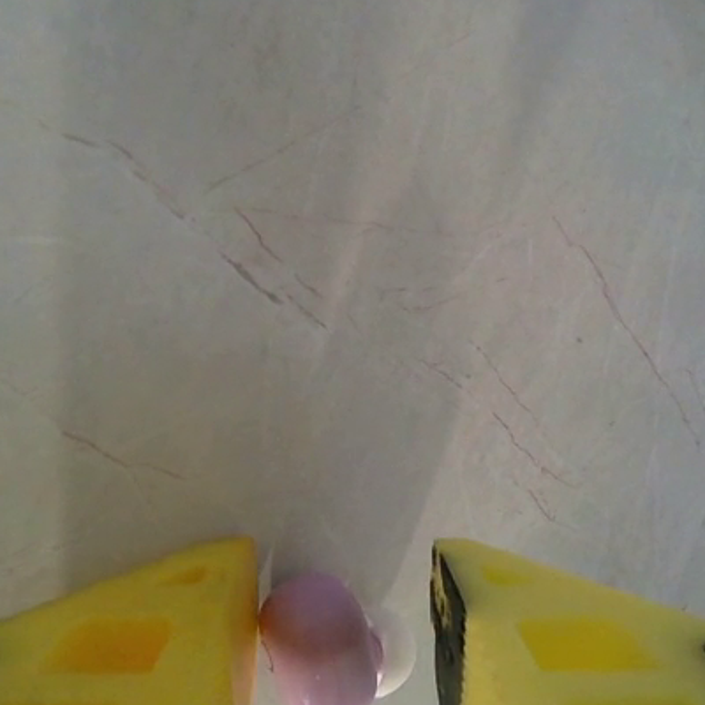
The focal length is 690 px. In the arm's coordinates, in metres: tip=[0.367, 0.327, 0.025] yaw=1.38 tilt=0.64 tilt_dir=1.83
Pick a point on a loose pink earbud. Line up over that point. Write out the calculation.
Loose pink earbud: pixel (318, 649)
Going straight down, the gripper lands at: (320, 555)
Offset right in the image ≈ -0.006 m
Offset up in the image ≈ -0.008 m
Image right, in the arm's axes = (cos(yaw), sin(yaw)) = (cos(1.38), sin(1.38)) = (0.190, 0.982)
Image up, in the arm's axes = (-sin(yaw), cos(yaw)) = (-0.982, 0.190)
Move = offset right · image right + offset up · image up = -0.006 · (0.190, 0.982) + (-0.008) · (-0.982, 0.190) = (0.007, -0.007) m
New position = tip + move = (0.367, 0.327) + (0.007, -0.007) = (0.374, 0.320) m
Length of the move = √(0.007² + (-0.007)²) = 0.010 m
Lined up to begin with (within 0.02 m)? 0.010 < 0.02, so yes
